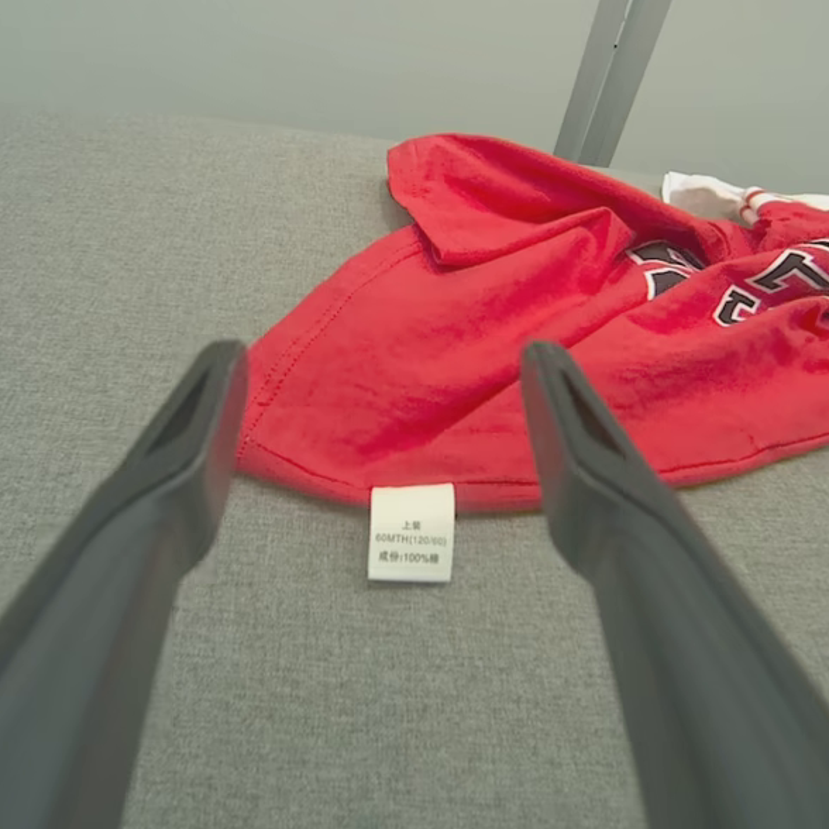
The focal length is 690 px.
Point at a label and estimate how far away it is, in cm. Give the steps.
Pixel: (410, 532)
Edge pixels: (410, 582), (412, 486)
Span in pixels = √((412 - 410)² + (582 - 486)²) = 96 px
Actual span ≈ 2.8 cm
Depth = focal length · actual span / span in pixels = 690 · 2.8 / 96 = 20.1 cm
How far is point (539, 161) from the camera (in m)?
0.366
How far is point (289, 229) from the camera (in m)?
0.346
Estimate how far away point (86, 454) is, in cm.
22.5
